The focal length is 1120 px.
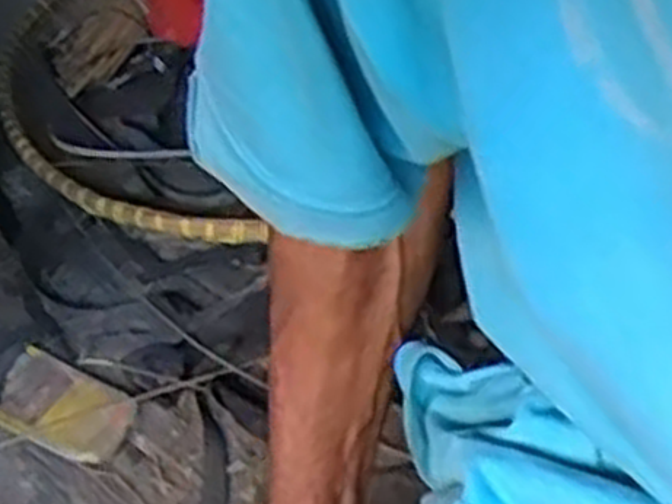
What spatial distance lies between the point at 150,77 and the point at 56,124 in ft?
0.380

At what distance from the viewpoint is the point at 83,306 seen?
0.821 meters

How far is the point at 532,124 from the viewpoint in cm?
25.3

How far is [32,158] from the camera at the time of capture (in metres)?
0.852

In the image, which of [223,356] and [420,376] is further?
[223,356]

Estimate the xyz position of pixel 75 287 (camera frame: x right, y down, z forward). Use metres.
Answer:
(-0.197, 0.027, 0.831)

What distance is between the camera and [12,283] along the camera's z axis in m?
0.842

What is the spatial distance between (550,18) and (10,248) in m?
0.697

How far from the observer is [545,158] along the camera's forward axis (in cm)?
25.9

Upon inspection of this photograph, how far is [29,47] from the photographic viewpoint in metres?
0.995

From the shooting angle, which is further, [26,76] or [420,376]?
[26,76]

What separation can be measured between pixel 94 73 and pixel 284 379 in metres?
0.575

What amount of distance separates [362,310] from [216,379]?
31.3 centimetres

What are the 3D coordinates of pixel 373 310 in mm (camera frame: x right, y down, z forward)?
(15, 25, 481)

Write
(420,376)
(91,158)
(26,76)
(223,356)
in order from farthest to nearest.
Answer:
(26,76) > (91,158) > (223,356) > (420,376)

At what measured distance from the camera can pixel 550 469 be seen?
0.368 metres

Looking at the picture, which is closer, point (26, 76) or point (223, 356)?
point (223, 356)

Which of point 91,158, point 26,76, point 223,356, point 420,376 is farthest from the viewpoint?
point 26,76

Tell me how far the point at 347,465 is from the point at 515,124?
0.937 ft

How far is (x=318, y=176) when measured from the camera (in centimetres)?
32.3

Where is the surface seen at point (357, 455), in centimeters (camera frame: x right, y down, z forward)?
(0.9, 9.0, 51.0)

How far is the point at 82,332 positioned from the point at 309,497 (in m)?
0.348

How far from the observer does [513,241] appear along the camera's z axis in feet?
0.922
